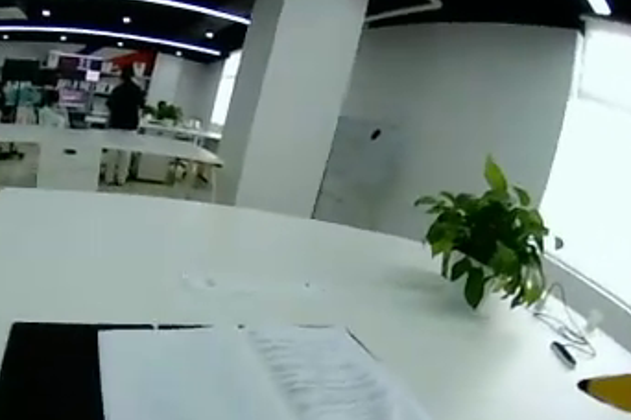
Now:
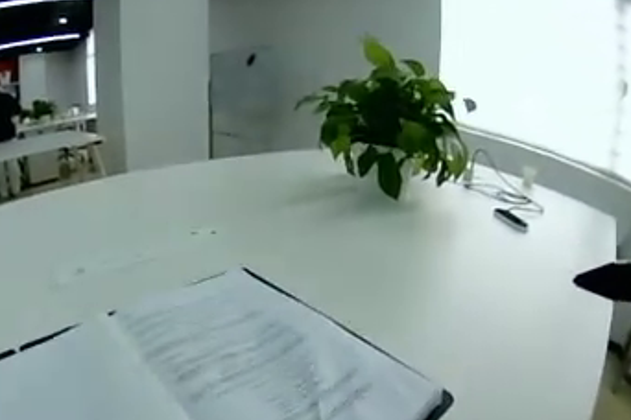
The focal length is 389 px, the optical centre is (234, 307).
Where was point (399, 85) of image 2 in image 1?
[505, 210]
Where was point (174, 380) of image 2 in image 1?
[287, 391]
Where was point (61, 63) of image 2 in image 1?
[195, 74]
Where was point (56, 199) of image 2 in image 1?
[187, 209]
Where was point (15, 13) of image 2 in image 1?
[168, 13]
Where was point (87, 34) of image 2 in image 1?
[228, 55]
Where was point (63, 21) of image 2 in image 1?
[209, 35]
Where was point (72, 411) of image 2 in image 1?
[205, 388]
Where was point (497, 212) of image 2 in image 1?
[554, 345]
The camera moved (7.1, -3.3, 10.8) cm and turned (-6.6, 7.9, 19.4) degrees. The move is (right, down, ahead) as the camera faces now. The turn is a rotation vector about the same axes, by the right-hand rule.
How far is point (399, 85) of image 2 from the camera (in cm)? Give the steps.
Same point in image 1: (505, 210)
Lens distortion: too large to triangulate
Depth ≈ 70.7 cm
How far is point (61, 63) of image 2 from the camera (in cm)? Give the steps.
Same point in image 1: (195, 74)
Lens distortion: too large to triangulate
Depth ≈ 519.0 cm
